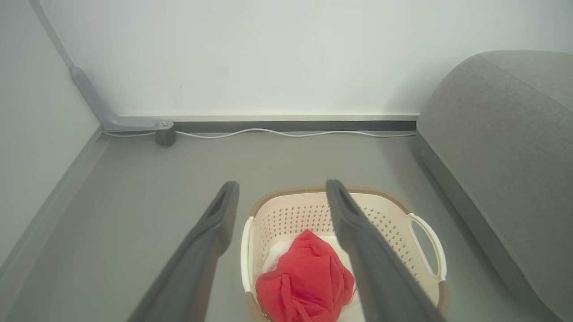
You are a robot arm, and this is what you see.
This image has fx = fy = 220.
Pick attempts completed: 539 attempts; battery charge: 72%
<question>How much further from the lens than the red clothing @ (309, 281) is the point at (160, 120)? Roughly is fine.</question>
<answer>34 centimetres</answer>
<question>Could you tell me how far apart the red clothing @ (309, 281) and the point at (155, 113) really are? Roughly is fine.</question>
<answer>71 centimetres</answer>
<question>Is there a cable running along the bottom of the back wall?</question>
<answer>Yes, a thin white cable runs along the bottom of the back wall.</answer>
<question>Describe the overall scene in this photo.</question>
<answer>A light-coloured laundry-style basket with a crumpled piece of red fabric in it sits on a grey floor, with two dark gripper fingers reaching over it. A pale wall with a dark strip along its base is in the background, and a white cable runs along it. A large grey upholstered object stands on the right.</answer>
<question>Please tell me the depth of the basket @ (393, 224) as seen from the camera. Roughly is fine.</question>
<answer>44 centimetres</answer>
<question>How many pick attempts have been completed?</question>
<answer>539 attempts</answer>
